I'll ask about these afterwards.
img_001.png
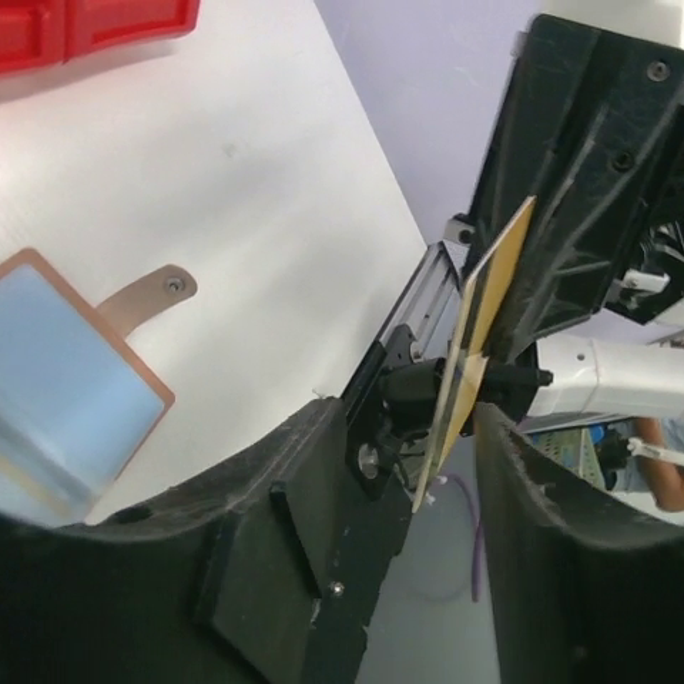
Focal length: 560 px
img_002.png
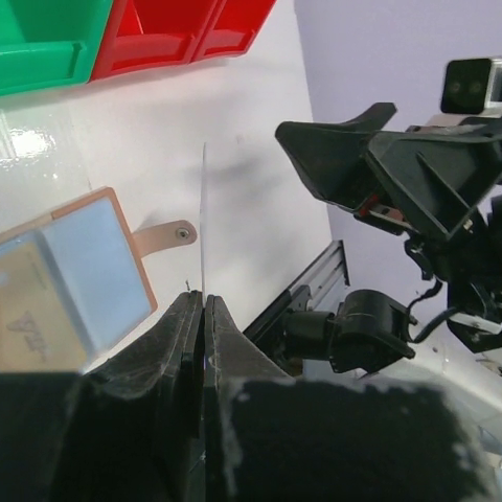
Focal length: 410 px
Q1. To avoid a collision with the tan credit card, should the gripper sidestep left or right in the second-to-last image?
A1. left

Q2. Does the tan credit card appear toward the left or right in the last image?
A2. left

